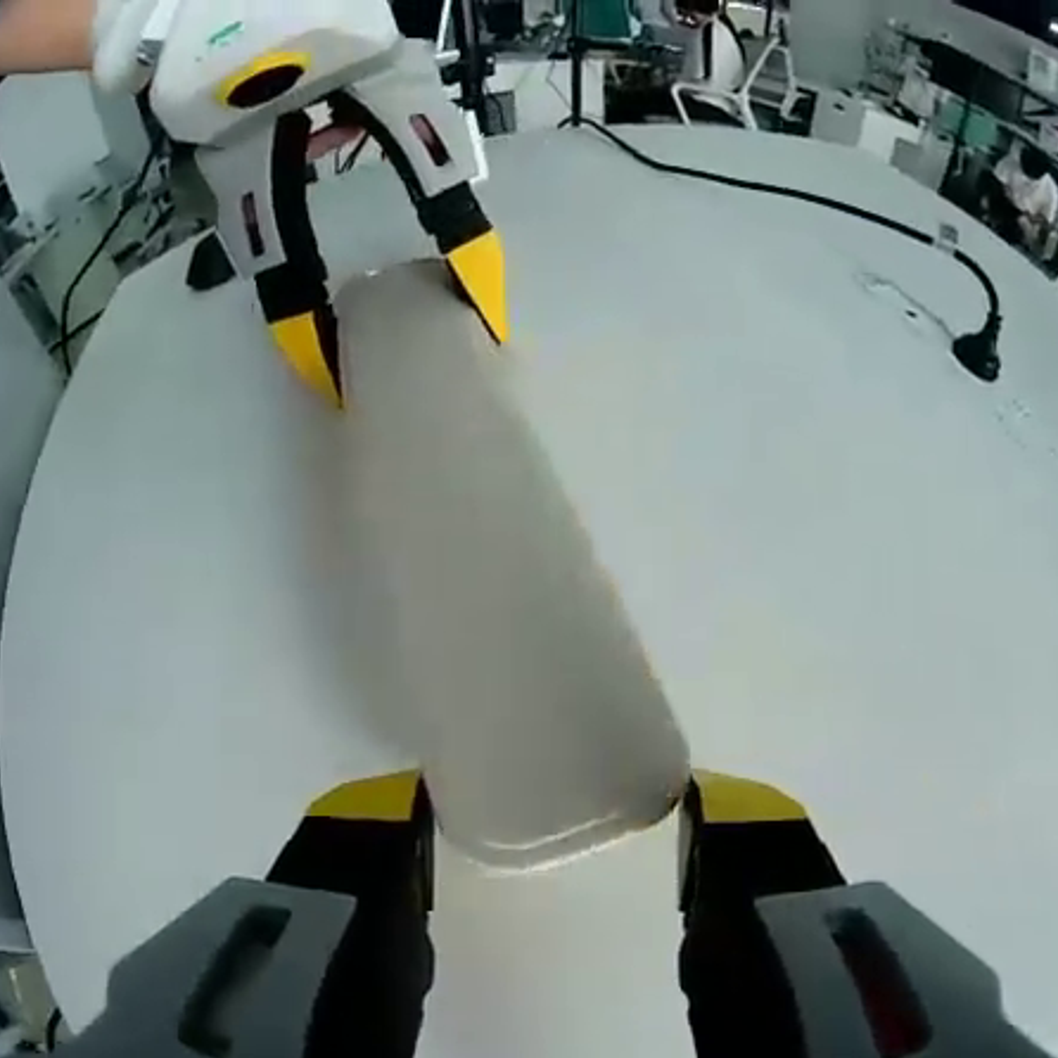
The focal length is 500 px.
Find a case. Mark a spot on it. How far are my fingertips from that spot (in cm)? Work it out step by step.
Where the fingertips would meet: at (585, 758), depth ≈ 12.8 cm
Case: at (485, 591), depth ≈ 11.6 cm
Forward = object depth - fingertip depth = 11.6 - 12.8 = -1.2 cm
Right of the fingertips ≈ -2.5 cm
Down from the fingertips ≈ -4.6 cm
Distance = √(forward² + right² + down²) = √((-1.2)² + (-2.5)² + (-4.6)²) = 5.4 cm
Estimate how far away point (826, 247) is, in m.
0.289
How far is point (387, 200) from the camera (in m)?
0.341
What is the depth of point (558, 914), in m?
0.108
